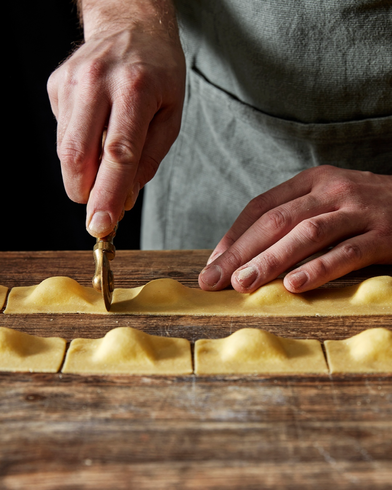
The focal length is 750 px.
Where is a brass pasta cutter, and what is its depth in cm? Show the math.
Pixel: (104, 267)
Opposite edges: (106, 309), (117, 222)
Size in the image = √((117 - 106)² + (309 - 222)²) = 88 px
Physical size ≈ 5.3 cm
Distance from the camera = focal length · physical size / size in the image = 750 · 5.3 / 88 = 45.2 cm
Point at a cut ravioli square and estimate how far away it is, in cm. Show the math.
Pixel: (129, 354)
Opposite edges: (67, 354), (190, 354)
Size in the image = 190 - 67 = 123 px
Physical size ≈ 7.1 cm
Distance from the camera = focal length · physical size / size in the image = 750 · 7.1 / 123 = 43.3 cm
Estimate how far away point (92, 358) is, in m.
0.429
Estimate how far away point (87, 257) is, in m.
0.549
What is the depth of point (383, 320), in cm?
46.4
